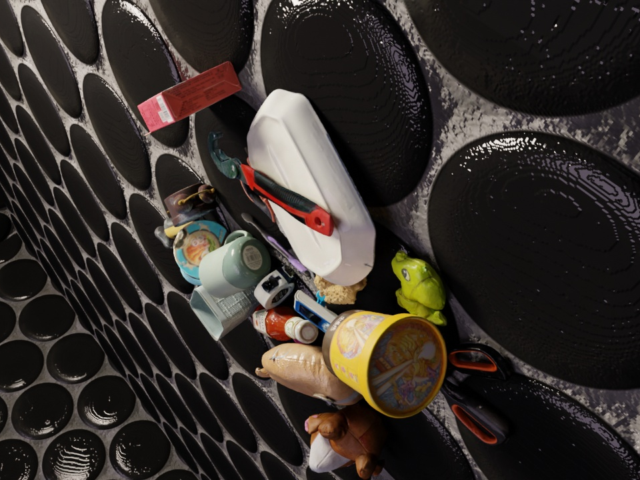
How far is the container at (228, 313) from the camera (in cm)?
111.5
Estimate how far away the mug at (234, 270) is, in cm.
103.3
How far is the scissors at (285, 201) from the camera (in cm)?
92.8
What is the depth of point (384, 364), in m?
0.683
